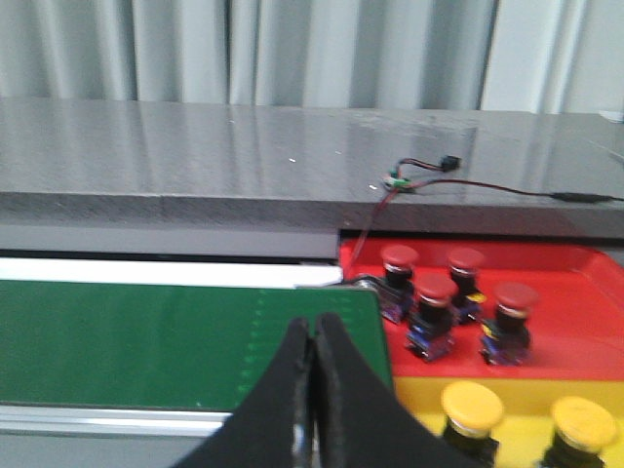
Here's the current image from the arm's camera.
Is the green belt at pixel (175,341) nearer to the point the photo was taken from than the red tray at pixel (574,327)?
Yep.
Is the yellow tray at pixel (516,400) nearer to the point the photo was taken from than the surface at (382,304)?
Yep.
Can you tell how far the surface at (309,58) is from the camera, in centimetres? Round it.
114 centimetres or so.
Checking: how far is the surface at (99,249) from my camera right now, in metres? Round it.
Close to 0.64 metres.
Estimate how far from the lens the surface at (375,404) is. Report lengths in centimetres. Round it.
Close to 8 centimetres.
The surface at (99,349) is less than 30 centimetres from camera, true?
Nope.
